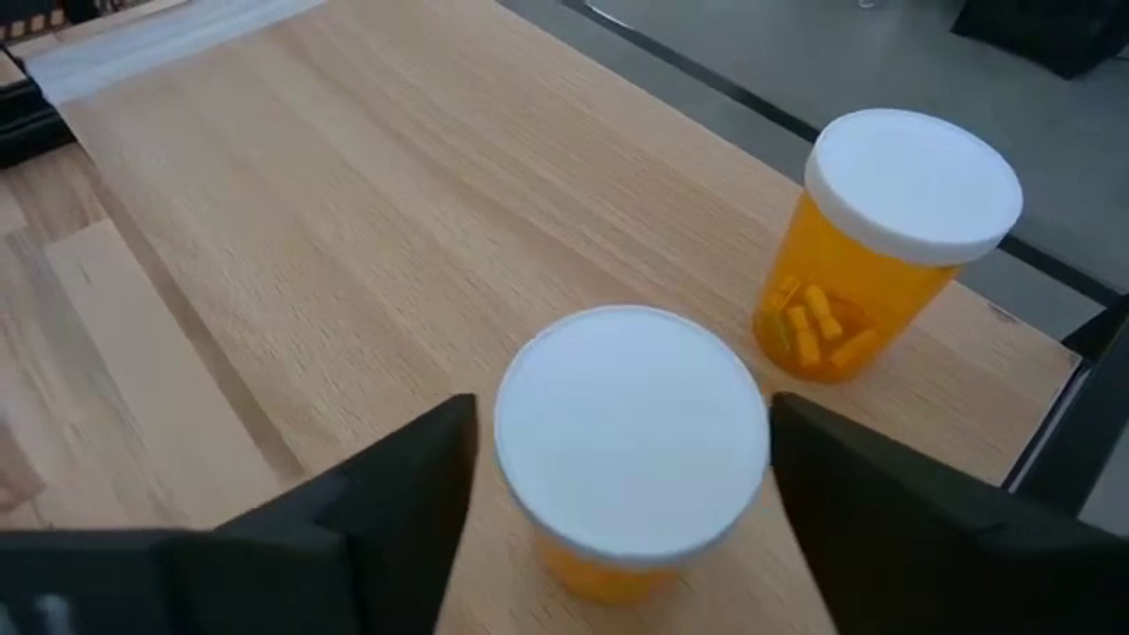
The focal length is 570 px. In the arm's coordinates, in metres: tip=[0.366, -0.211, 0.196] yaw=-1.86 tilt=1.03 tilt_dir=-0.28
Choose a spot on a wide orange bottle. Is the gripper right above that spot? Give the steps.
Wide orange bottle: at (627, 457)
Where the gripper would land: (627, 417)
Offset right in the picture ≈ -0.001 m
Offset up in the picture ≈ -0.016 m
Picture right, in the arm's axes = (cos(yaw), sin(yaw)) = (cos(-1.86), sin(-1.86)) = (-0.285, -0.958)
Picture up, in the arm's axes = (-sin(yaw), cos(yaw)) = (0.958, -0.285)
Move = offset right · picture right + offset up · picture up = -0.001 · (-0.285, -0.958) + (-0.016) · (0.958, -0.285) = (-0.015, 0.006) m
New position = tip + move = (0.366, -0.211) + (-0.015, 0.006) = (0.351, -0.205) m
Length of the move = √((-0.015)² + 0.006²) = 0.016 m
Lined up (within 0.02 m)? 0.016 < 0.02, so yes
